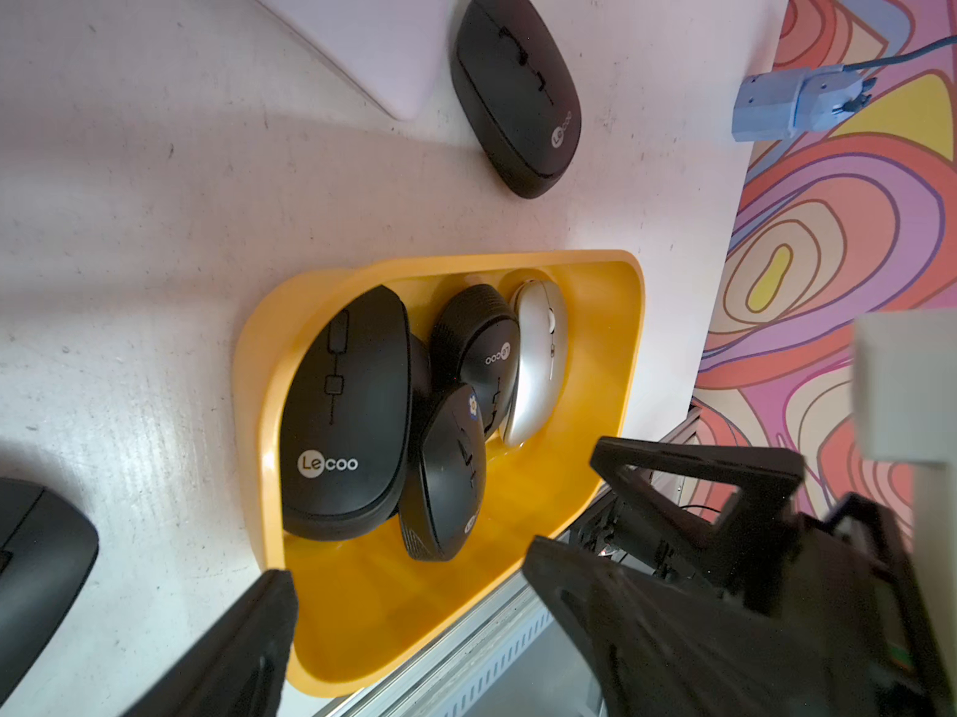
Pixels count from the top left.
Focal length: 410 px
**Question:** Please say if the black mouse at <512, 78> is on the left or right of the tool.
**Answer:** Right

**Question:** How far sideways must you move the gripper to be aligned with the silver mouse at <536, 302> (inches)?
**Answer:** Right by 2.5 in

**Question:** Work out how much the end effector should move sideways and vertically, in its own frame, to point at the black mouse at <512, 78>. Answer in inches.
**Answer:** Right by 1.4 in / up by 4.4 in

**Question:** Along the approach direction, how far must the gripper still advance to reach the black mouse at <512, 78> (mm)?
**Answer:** 167 mm

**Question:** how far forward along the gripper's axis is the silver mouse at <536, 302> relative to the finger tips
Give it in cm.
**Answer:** 18.3 cm

